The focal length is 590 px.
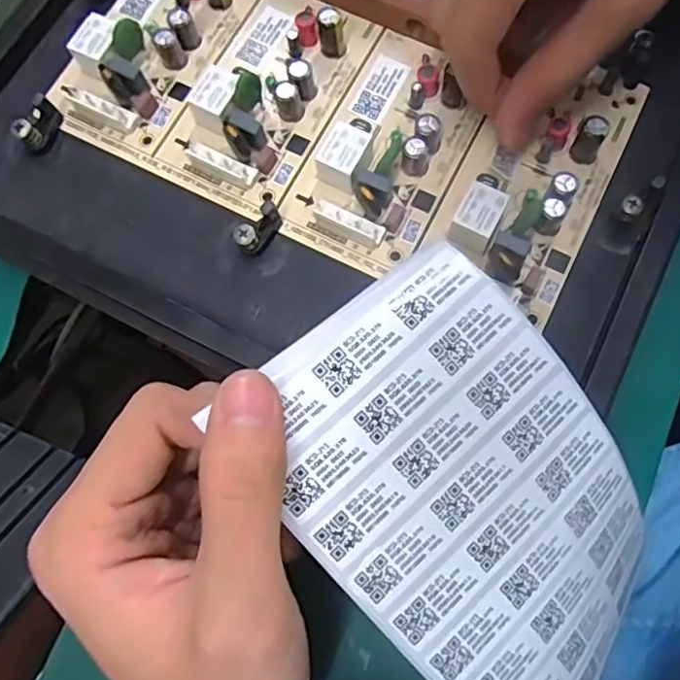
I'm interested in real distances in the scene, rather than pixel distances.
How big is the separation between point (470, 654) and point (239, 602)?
8.2cm

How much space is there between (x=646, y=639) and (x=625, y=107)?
30.2cm

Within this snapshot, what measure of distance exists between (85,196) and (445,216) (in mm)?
142

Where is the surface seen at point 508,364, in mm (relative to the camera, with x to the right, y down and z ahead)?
(52, 8, 179)

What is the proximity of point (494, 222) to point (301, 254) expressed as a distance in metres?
0.073

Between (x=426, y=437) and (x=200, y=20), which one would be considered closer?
(x=426, y=437)

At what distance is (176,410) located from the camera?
0.545ft

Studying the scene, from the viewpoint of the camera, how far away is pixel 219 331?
0.212 m

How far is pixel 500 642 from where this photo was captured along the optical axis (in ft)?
0.605

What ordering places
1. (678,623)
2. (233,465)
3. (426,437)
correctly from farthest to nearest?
1. (678,623)
2. (426,437)
3. (233,465)

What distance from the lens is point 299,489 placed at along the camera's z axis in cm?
16.9

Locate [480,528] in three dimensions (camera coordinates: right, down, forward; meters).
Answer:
(0.043, 0.058, 0.180)

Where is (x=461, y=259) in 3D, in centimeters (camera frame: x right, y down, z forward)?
(3.9, -2.5, 18.4)

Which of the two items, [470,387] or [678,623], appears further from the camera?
[678,623]

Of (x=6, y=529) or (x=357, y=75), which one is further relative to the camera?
(x=357, y=75)

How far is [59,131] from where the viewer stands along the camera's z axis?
0.244m

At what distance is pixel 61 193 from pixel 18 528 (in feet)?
0.412

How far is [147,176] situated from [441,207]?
118mm

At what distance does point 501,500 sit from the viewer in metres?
0.181

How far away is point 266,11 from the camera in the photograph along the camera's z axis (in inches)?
9.86

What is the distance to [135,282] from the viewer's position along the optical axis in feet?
0.741

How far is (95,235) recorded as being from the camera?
23.3cm

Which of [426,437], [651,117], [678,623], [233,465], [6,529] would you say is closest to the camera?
[233,465]
